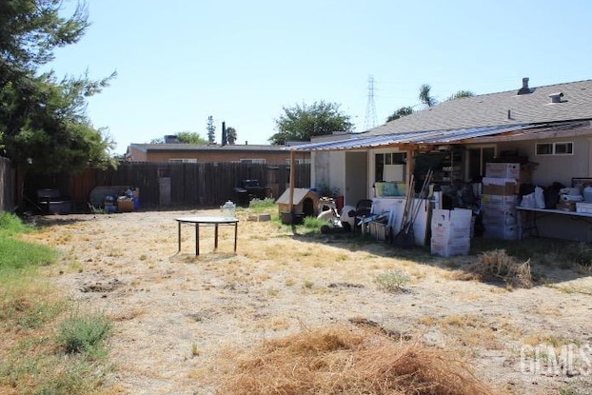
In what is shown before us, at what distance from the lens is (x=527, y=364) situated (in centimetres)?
435

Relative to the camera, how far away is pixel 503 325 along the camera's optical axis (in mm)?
5417

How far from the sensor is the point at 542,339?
497cm

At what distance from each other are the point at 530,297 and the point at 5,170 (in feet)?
43.6

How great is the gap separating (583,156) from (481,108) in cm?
515

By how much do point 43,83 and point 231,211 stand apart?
29.2 ft

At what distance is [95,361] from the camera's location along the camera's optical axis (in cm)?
431

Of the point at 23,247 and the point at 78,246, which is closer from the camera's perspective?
the point at 23,247

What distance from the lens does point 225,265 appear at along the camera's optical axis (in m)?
8.86

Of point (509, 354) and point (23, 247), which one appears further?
point (23, 247)

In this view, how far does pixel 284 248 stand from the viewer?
34.9ft

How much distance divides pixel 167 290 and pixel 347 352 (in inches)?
149

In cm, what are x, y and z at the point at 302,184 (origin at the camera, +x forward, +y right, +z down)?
(2407, 28, -61)

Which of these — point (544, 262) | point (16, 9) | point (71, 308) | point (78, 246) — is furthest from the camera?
point (16, 9)

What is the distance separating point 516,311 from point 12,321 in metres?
5.43

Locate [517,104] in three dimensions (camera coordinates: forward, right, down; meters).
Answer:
(14.48, 6.09, -2.57)

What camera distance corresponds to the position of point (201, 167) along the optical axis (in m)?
22.8

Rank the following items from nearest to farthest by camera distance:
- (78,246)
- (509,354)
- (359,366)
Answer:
(359,366)
(509,354)
(78,246)

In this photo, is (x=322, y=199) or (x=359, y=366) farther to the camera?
(x=322, y=199)

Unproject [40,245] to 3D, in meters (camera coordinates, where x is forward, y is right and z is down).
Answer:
(10.34, -5.05, 0.94)

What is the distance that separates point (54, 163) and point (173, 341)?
43.5 feet

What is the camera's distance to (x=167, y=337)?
5074 millimetres

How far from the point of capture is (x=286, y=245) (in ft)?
36.8
